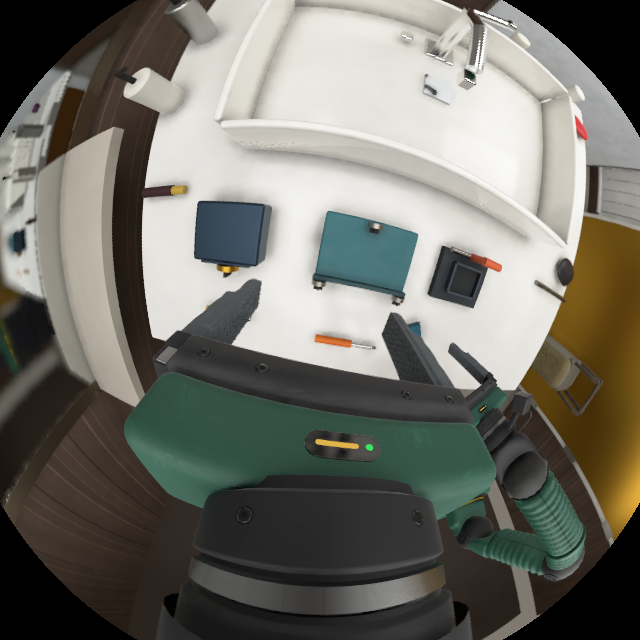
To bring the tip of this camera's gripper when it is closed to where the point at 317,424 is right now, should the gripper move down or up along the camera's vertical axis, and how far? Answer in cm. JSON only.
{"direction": "down", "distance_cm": 3.6}

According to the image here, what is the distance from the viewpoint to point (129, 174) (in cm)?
56.1

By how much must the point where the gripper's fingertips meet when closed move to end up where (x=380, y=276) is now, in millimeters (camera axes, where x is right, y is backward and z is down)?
(106, -204, -70)

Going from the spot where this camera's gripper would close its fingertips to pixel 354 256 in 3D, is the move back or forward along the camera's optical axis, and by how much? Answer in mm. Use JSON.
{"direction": "forward", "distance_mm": 190}

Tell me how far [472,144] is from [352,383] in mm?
527

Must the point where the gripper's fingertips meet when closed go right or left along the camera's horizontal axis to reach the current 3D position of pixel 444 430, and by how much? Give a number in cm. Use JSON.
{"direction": "right", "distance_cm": 3.6}

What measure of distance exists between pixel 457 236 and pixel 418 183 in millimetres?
136

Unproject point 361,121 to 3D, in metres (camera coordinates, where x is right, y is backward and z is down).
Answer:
(0.075, -0.283, -0.358)

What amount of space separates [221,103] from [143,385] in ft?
4.538

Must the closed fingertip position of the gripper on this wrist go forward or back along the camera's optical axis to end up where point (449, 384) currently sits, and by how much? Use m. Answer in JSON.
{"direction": "back", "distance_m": 0.084}

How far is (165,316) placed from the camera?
475 mm

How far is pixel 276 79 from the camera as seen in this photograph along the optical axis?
23.8 centimetres

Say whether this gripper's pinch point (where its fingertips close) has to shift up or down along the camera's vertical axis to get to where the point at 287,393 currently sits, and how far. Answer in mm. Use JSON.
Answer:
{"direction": "down", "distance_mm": 31}

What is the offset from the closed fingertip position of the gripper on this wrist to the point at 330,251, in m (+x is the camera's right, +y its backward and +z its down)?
(0.014, -0.187, -0.109)

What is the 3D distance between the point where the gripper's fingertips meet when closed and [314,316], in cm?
28.1

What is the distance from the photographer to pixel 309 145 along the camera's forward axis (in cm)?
27.7

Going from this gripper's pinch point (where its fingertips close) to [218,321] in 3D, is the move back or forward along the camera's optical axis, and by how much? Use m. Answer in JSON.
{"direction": "back", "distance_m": 0.080}

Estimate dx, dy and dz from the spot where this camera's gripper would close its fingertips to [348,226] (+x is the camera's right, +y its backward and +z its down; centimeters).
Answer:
(4.5, -16.7, -14.9)

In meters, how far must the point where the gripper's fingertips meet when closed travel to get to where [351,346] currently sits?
0.325

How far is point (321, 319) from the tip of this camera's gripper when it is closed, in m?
0.283
